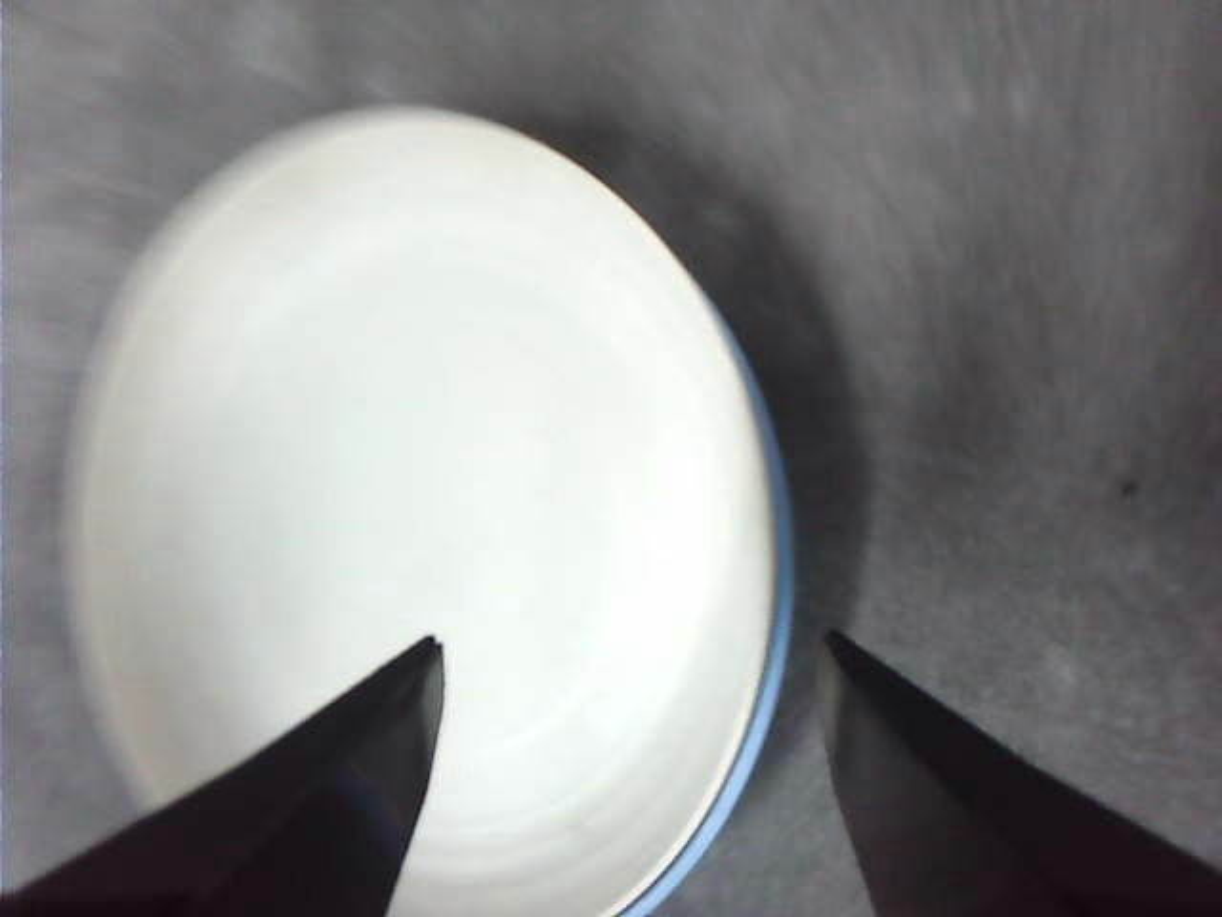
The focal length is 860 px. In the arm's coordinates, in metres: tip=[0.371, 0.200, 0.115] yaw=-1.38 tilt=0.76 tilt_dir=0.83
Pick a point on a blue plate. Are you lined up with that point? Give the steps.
Blue plate: pixel (774, 575)
Where the gripper would land if lowered straight down: (762, 659)
Error right in the image ≈ 0.004 m
Error up in the image ≈ 0.016 m
Image right, in the arm's axes = (cos(yaw), sin(yaw)) = (cos(-1.38), sin(-1.38)) = (0.190, -0.982)
Image up, in the arm's axes = (-sin(yaw), cos(yaw)) = (0.982, 0.190)
Move = error right · image right + error up · image up = 0.004 · (0.190, -0.982) + 0.016 · (0.982, 0.190) = (0.016, -0.001) m
Target = tip + move = (0.371, 0.200) + (0.016, -0.001) = (0.387, 0.199) m
Length of the move = √(0.016² + (-0.001)²) = 0.016 m
Lined up (within 0.02 m)? 0.016 < 0.02, so yes
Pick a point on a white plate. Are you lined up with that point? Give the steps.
White plate: pixel (403, 497)
Where the gripper would land if lowered straight down: (762, 659)
Error right in the image ≈ -0.105 m
Error up in the image ≈ 0.041 m
Image right, in the arm's axes = (cos(yaw), sin(yaw)) = (cos(-1.38), sin(-1.38)) = (0.190, -0.982)
Image up, in the arm's axes = (-sin(yaw), cos(yaw)) = (0.982, 0.190)
Move = error right · image right + error up · image up = -0.105 · (0.190, -0.982) + 0.041 · (0.982, 0.190) = (0.020, 0.111) m
Target = tip + move = (0.371, 0.200) + (0.020, 0.111) = (0.391, 0.311) m
Length of the move = √(0.020² + 0.111²) = 0.113 m
Lined up (within 0.02 m)? 0.113 ≥ 0.02, so no
